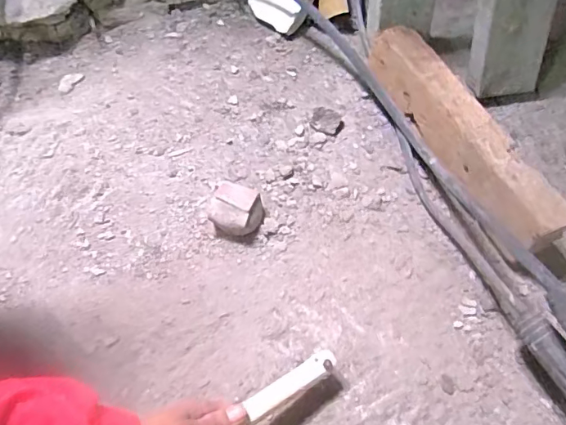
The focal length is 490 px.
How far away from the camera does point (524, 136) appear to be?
652mm

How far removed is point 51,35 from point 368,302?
594mm

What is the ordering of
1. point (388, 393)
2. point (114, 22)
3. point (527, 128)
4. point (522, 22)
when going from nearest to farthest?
point (388, 393) < point (522, 22) < point (527, 128) < point (114, 22)

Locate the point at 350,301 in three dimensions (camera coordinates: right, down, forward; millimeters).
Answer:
(73, 97, 529)

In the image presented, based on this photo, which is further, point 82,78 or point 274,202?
point 82,78

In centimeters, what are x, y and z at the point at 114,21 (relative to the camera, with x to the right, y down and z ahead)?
(-25.4, -28.9, 74.1)

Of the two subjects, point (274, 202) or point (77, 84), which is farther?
point (77, 84)

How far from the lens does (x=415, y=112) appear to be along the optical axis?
0.612 meters

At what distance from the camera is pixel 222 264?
1.810ft

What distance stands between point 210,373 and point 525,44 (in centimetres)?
54.6

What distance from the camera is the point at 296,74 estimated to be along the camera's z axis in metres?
0.708

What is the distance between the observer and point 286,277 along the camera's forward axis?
54.5cm

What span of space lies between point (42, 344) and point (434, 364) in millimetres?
404

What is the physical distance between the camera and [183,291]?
0.537m

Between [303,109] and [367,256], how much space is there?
22.9 cm

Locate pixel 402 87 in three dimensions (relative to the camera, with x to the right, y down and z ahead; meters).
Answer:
(0.151, -0.159, 0.619)

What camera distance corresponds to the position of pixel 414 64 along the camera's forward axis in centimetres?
59.4

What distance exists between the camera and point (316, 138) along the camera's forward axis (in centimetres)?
64.7

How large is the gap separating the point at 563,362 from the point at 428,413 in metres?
0.130

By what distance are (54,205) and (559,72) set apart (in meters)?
0.708

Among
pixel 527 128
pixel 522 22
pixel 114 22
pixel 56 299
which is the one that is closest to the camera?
pixel 56 299

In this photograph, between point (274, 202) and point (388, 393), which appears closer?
point (388, 393)

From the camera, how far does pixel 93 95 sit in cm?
69.4
